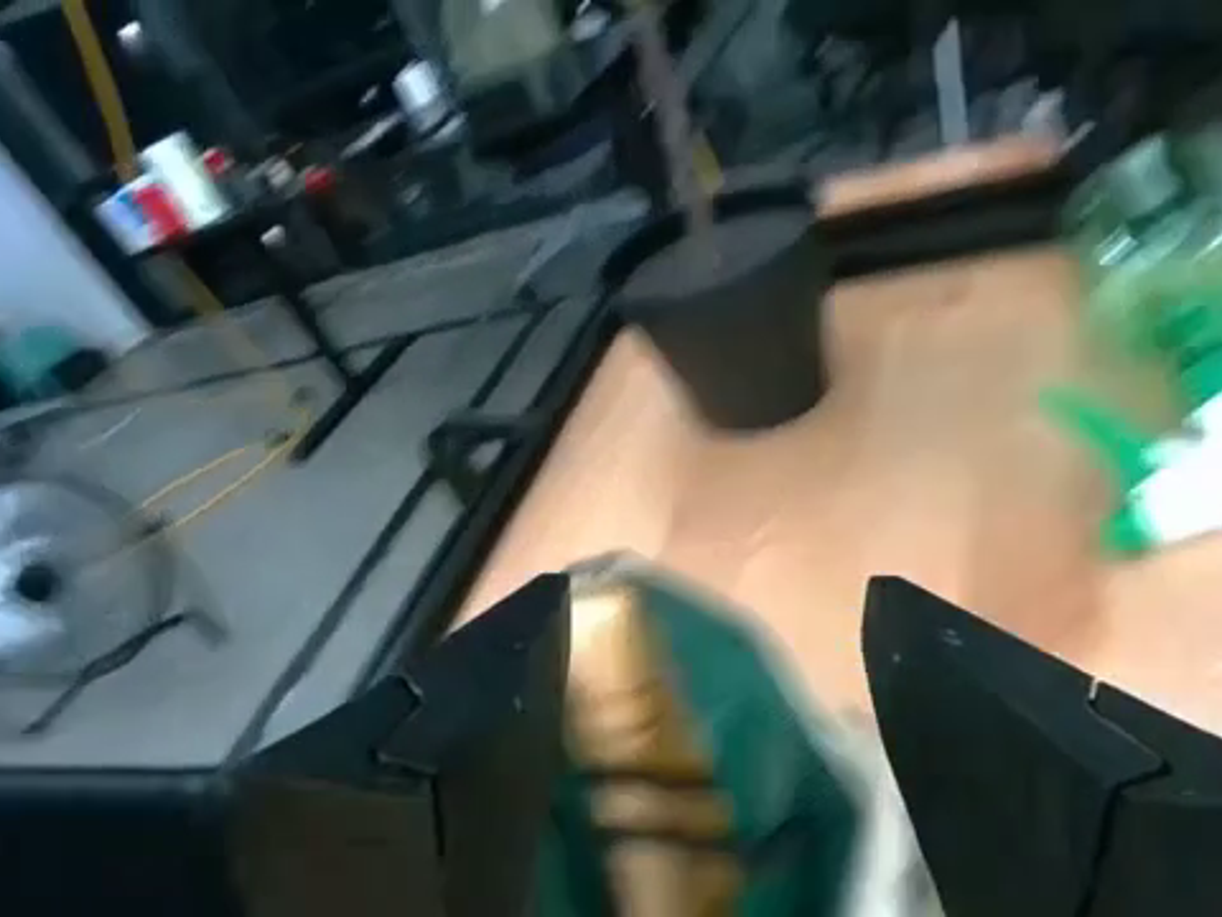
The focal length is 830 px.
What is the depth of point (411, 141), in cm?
195.7
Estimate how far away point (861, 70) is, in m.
3.14
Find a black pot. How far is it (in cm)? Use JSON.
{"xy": [724, 306], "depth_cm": 38.3}
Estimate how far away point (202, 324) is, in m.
4.43
